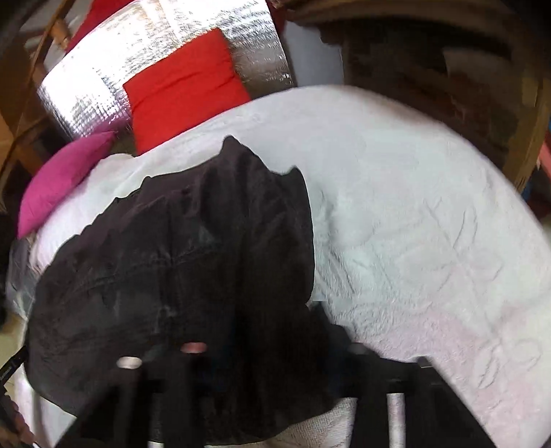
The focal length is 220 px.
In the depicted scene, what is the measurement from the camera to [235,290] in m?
0.124

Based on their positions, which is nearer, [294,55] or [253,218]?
[253,218]

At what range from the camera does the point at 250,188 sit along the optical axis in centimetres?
17.6

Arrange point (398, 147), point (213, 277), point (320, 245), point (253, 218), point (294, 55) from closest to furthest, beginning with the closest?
point (213, 277)
point (253, 218)
point (320, 245)
point (398, 147)
point (294, 55)

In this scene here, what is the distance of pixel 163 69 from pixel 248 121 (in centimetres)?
49.5

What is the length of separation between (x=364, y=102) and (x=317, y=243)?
31.3cm

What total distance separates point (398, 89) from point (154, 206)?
806 mm

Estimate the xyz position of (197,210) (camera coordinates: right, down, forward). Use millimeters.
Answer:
(-59, -11, 163)

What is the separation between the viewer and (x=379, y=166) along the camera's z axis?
221mm

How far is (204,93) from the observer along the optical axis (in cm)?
56.0

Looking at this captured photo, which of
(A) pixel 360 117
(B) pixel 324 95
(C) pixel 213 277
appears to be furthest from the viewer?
(B) pixel 324 95

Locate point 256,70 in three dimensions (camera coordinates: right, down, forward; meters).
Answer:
(-0.067, -0.579, 0.691)

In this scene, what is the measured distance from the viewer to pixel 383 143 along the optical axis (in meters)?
0.245

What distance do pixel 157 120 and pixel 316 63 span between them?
0.629m

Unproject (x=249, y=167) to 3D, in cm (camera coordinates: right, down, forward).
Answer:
(-2.3, -5.0, 19.3)

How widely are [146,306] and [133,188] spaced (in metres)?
0.365

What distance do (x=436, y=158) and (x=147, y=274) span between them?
12.27 inches

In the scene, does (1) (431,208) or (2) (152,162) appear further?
(2) (152,162)

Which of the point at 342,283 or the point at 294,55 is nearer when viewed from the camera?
the point at 342,283

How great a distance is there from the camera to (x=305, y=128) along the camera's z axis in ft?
1.025

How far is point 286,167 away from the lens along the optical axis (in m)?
0.257

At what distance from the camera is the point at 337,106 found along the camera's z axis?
0.347 meters

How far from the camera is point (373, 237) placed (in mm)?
172
